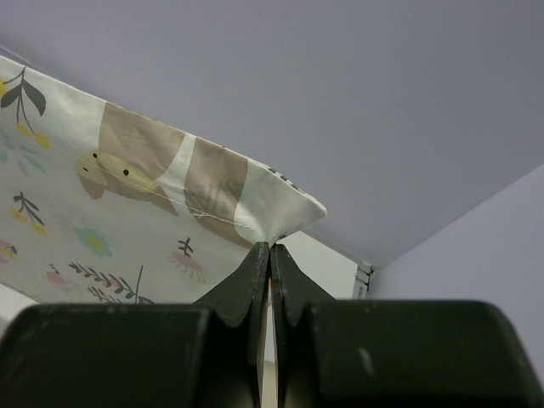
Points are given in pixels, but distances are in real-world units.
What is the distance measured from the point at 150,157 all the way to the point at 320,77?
455 mm

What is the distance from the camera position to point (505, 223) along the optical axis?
0.54 m

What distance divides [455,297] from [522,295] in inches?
4.65

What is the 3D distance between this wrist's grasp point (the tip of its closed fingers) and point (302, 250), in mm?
631

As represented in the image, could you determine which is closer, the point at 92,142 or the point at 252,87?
the point at 92,142

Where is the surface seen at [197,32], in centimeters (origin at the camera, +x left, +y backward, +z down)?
(12.2, -56.7, -29.0)

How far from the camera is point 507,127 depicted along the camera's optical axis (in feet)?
1.65

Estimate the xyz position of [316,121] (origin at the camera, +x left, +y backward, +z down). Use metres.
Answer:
(-0.087, -0.609, -0.148)

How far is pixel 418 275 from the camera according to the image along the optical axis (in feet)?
2.22

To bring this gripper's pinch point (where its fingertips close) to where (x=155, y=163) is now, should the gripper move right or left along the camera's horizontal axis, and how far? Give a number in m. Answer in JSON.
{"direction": "left", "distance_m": 0.054}

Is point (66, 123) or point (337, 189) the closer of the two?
point (66, 123)

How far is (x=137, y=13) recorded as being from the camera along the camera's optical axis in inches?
22.88

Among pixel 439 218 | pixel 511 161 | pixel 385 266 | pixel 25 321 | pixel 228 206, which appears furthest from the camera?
pixel 385 266

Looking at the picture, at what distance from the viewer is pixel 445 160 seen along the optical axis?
57.4 cm

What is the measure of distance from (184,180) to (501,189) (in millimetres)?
614

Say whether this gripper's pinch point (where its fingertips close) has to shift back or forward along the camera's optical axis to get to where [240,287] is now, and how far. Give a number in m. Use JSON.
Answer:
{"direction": "back", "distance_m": 0.058}

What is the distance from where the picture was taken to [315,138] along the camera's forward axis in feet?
2.09

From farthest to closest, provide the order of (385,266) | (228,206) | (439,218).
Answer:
(385,266) → (439,218) → (228,206)

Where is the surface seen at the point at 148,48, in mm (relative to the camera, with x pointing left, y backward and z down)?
(226, -623, -288)

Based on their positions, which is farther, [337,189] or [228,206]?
[337,189]

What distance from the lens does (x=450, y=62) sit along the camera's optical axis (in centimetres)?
46.8

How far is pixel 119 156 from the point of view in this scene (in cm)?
16.1

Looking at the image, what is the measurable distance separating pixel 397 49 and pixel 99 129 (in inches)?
18.01

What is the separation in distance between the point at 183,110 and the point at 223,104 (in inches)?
4.02

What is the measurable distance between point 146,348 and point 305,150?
2.132ft

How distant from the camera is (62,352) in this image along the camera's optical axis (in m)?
0.03

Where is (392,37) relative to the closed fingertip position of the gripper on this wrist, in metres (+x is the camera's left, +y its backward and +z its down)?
(-0.175, -0.323, -0.255)
